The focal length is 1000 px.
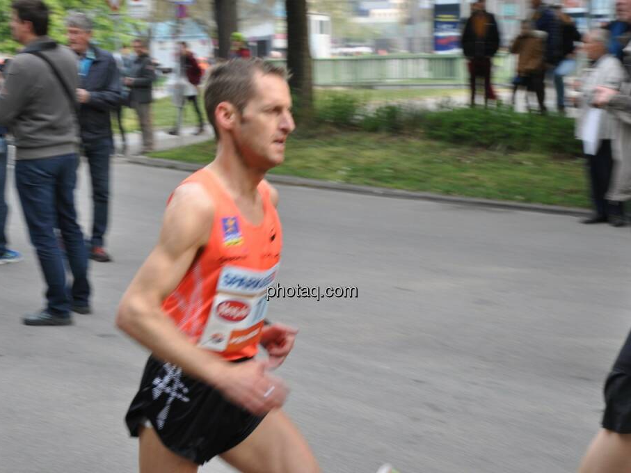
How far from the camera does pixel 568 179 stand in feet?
40.9

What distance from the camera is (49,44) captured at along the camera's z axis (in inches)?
248

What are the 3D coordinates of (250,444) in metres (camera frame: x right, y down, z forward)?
(-0.18, 0.57, 2.73)

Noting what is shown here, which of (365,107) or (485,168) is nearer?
(485,168)

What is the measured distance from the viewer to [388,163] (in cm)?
1397

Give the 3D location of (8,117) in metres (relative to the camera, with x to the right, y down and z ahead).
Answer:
(-1.93, -0.75, 6.29)

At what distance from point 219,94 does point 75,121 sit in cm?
437

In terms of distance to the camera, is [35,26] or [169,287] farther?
[35,26]

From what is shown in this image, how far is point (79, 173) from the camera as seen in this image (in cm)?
1379

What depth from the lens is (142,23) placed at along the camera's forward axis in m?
23.2

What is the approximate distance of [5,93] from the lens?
20.5 ft

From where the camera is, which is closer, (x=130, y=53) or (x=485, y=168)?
(x=485, y=168)

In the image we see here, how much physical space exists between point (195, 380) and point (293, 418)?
7.52ft

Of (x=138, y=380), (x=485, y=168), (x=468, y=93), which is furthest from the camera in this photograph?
(x=468, y=93)

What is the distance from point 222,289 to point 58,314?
165 inches

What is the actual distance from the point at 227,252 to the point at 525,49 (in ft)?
48.6

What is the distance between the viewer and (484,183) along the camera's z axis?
1252 centimetres

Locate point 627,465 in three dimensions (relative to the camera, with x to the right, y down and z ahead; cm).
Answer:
(84, 62, 269)

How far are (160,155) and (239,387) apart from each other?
13.7 m

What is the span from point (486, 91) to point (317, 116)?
318cm

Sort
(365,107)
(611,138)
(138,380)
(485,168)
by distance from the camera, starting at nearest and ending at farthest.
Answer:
(138,380), (611,138), (485,168), (365,107)

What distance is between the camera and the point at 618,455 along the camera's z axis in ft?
8.90

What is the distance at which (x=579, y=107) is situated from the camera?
31.7 ft
